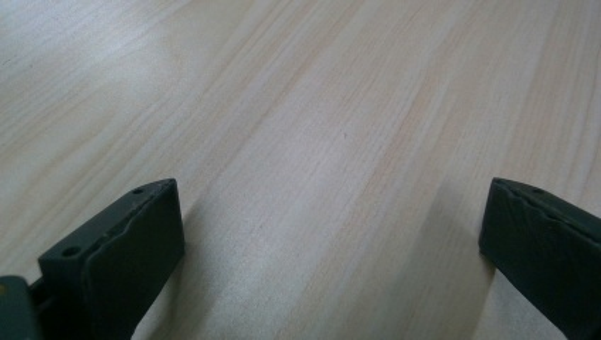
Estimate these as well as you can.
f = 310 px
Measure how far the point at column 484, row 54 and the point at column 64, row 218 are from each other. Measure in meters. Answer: 0.18m
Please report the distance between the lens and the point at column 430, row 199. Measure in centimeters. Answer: 11cm
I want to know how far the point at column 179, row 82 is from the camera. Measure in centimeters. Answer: 13cm
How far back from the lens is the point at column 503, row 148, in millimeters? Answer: 115mm
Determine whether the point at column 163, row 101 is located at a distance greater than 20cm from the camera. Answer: No
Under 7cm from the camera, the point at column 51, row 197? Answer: No
